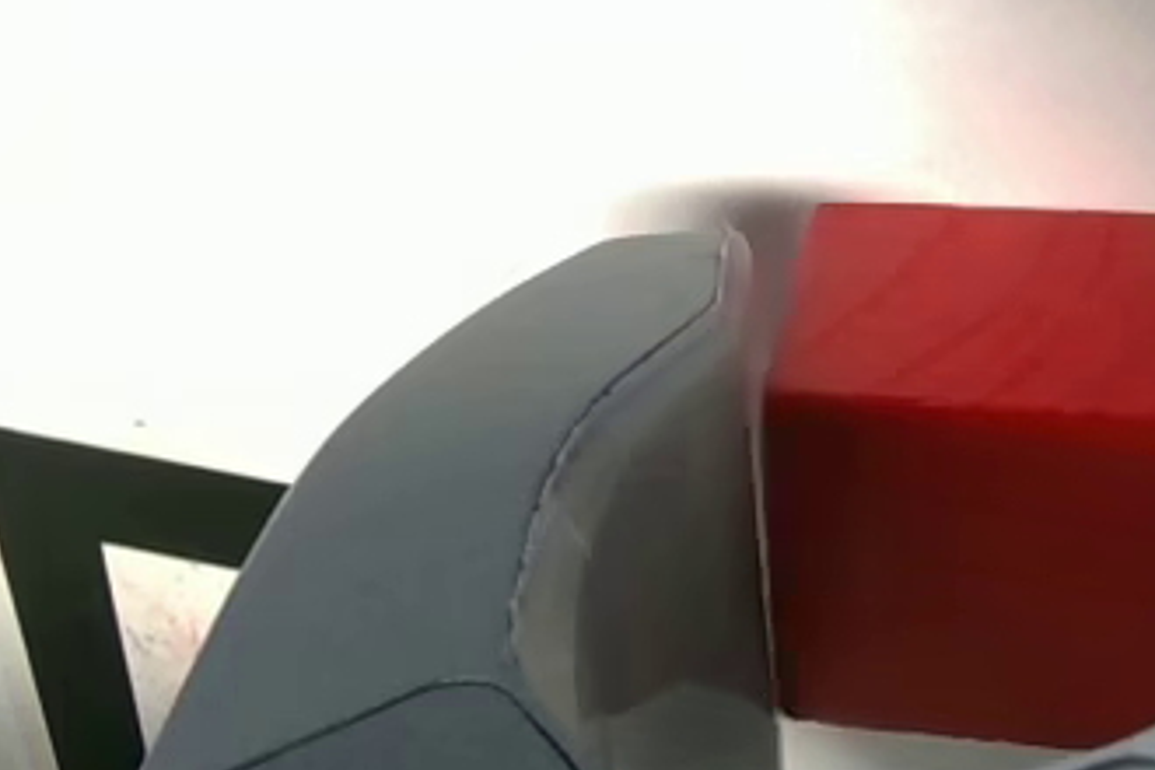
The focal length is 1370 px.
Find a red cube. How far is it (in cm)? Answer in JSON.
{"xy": [992, 470], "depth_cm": 11.4}
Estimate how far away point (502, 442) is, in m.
0.09
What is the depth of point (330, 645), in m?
0.08
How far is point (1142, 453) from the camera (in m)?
0.11
